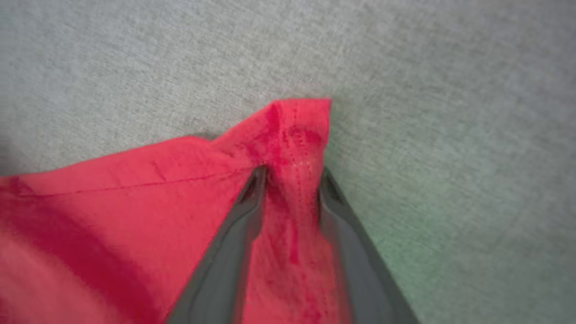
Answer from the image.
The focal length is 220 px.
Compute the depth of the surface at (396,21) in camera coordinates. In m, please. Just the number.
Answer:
0.077
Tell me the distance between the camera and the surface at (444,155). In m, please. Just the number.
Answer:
0.082
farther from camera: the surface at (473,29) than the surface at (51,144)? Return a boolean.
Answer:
False
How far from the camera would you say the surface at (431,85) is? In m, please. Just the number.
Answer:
0.079
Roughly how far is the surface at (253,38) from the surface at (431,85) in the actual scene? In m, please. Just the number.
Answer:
0.069
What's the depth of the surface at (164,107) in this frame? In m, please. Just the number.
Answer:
0.096
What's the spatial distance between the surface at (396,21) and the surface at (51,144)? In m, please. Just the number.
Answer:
0.175
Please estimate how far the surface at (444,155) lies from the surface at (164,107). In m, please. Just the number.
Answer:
0.117
